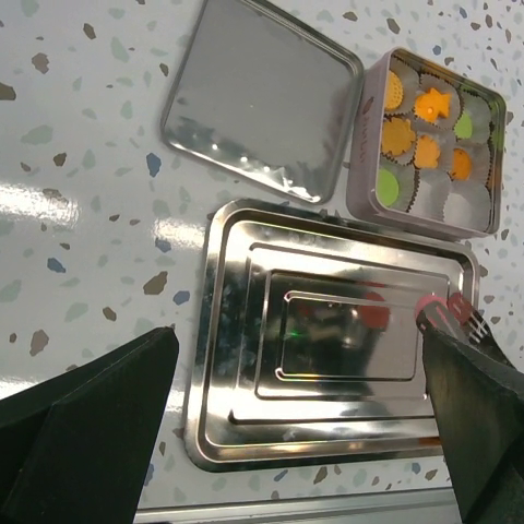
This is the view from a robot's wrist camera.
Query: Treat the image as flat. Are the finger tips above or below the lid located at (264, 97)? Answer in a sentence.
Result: The finger tips appear below the lid located at (264, 97) in the image.
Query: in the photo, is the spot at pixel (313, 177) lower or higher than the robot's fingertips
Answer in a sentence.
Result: The spot at pixel (313, 177) is higher in the photo.
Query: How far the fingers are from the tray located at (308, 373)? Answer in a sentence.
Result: Distance is 30.8 centimeters.
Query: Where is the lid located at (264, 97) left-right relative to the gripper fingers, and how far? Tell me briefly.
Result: Roughly 4.8 centimeters to the left.
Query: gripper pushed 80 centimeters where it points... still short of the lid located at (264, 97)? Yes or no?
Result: no
